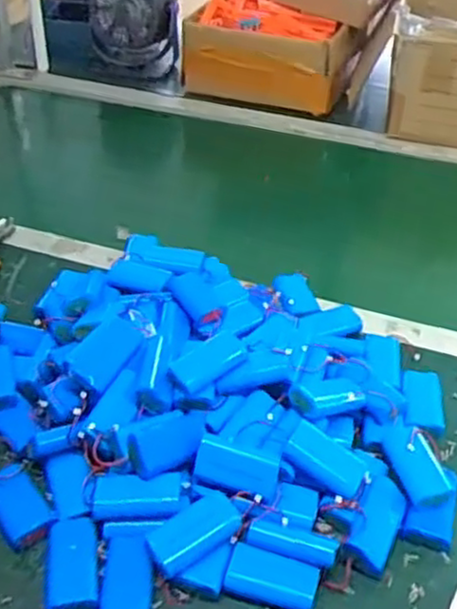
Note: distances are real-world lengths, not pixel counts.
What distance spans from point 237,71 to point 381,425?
2.430ft

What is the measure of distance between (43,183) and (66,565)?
101.8 cm

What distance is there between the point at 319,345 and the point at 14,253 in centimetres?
38.7

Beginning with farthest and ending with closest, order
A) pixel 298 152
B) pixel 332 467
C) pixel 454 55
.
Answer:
pixel 298 152 > pixel 454 55 > pixel 332 467

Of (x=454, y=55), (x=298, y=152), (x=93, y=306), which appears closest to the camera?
(x=93, y=306)

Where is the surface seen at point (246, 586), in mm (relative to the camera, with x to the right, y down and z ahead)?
(14, 201, 543)

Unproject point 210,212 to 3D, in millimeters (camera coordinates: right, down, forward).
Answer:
(-34, -181, 1373)

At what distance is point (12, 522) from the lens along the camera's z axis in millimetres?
569

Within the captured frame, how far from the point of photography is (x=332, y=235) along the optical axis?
4.420 ft

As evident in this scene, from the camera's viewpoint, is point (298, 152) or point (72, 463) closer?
point (72, 463)

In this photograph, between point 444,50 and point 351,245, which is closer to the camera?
point 444,50

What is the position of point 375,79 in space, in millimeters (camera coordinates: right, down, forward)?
(276, -422, 1279)

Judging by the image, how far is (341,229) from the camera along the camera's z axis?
133.7cm

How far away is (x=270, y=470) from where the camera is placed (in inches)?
23.40

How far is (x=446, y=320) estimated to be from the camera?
135.1cm

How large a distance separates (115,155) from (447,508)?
978mm

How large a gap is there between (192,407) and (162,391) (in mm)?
30

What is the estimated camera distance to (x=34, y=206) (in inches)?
57.34

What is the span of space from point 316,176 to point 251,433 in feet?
2.525

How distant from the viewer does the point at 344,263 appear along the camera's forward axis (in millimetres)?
1366

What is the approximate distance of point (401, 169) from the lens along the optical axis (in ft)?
4.062

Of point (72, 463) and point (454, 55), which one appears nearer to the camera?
point (72, 463)

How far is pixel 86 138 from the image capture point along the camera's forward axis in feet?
4.747
